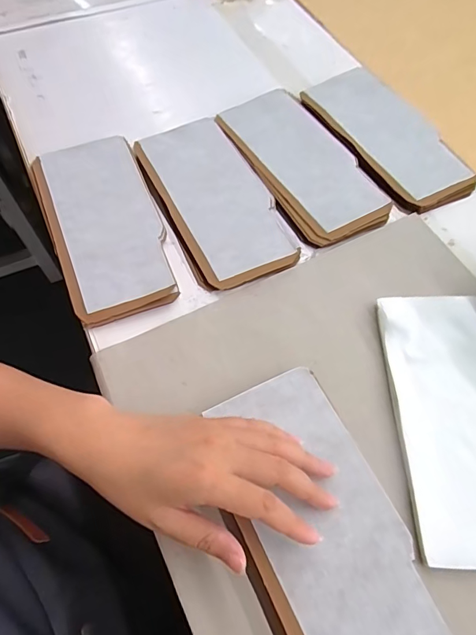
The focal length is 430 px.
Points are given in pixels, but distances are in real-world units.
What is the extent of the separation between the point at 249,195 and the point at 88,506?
37.8 centimetres

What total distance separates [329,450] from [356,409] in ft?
0.164

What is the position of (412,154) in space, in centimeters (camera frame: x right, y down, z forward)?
(20.0, -18.6, 49.3)

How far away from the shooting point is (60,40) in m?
0.621

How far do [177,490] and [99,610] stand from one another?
7.41 inches

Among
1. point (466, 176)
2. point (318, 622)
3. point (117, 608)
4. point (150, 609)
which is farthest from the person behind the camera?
point (466, 176)

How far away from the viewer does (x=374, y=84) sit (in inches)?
22.11

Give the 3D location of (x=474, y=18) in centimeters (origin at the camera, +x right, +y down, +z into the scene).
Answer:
(35.4, -44.7, 64.4)

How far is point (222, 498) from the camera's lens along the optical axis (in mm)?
265

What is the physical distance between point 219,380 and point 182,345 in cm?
4.6

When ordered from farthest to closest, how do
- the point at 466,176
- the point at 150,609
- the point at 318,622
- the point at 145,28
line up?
1. the point at 145,28
2. the point at 466,176
3. the point at 150,609
4. the point at 318,622

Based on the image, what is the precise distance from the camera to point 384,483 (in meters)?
0.328

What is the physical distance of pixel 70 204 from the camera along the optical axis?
446 mm

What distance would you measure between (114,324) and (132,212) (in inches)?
4.92

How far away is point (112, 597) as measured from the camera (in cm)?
37.3

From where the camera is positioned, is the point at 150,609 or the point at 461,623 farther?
the point at 150,609

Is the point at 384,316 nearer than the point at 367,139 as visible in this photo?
Yes

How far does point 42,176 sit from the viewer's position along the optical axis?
0.466 meters

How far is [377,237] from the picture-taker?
1.456 ft

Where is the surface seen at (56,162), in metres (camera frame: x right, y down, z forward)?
(-0.199, -0.170, 0.472)

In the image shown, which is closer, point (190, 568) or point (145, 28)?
point (190, 568)

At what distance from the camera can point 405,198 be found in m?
0.463

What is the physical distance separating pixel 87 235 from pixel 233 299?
0.160 metres
